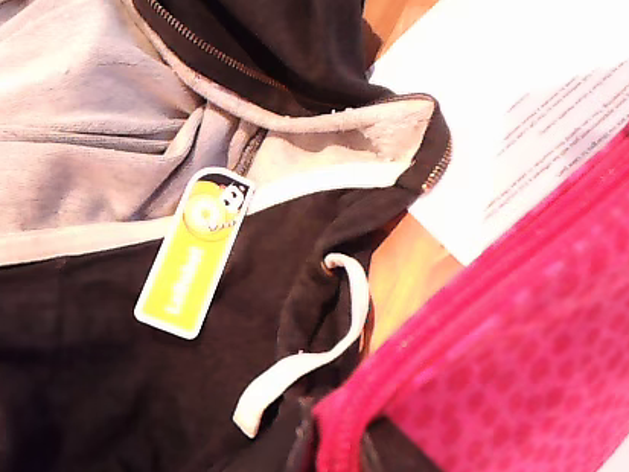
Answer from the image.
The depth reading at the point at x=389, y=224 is 0.37 m.
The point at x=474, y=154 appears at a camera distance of 0.37 m.
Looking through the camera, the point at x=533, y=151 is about 0.35 m away.
